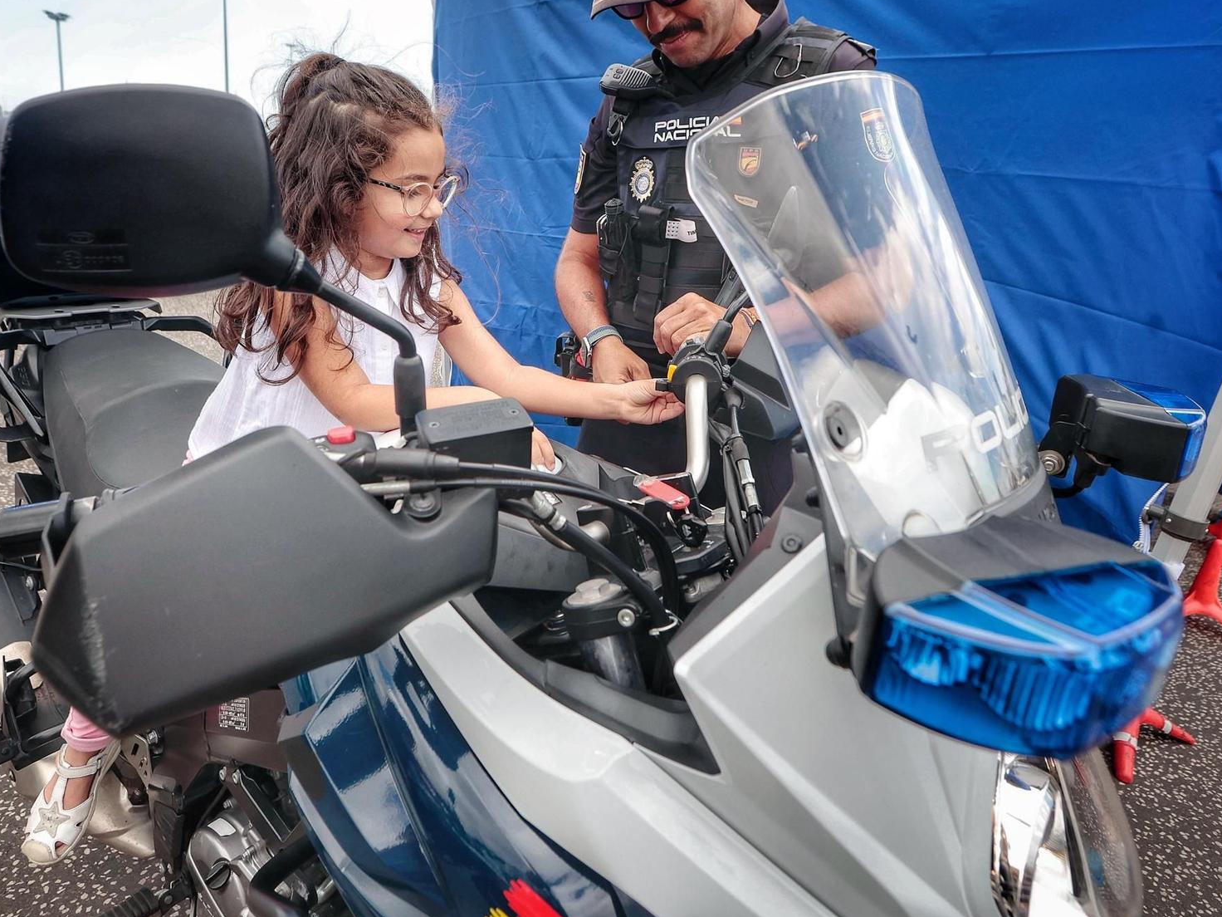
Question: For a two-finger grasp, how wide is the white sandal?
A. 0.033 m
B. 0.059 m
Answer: B

